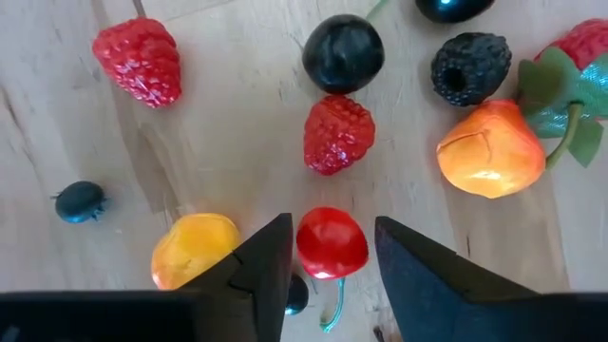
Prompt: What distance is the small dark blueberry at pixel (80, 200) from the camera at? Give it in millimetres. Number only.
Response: 104

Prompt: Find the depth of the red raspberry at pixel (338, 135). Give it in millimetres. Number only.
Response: 96

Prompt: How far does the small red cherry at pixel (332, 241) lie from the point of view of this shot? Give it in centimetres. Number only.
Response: 10

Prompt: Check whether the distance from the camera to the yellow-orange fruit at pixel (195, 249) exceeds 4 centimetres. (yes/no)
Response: yes

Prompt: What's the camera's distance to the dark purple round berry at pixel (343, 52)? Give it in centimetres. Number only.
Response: 9

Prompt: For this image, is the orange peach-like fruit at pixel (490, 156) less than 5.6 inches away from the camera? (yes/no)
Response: yes

